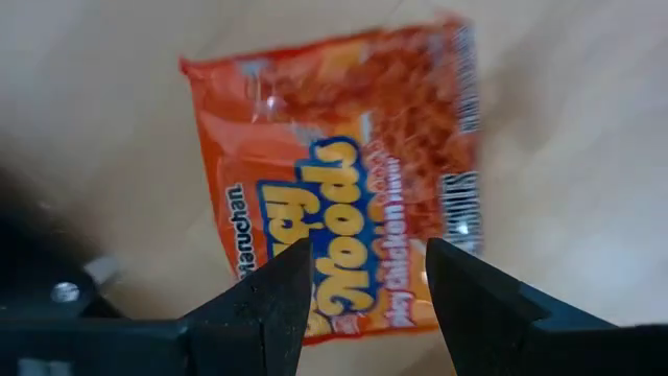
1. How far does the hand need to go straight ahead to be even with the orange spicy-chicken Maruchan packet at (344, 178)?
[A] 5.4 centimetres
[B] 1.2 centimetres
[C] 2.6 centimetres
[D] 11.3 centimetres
C
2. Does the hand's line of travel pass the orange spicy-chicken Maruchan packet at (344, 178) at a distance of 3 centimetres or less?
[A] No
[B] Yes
B
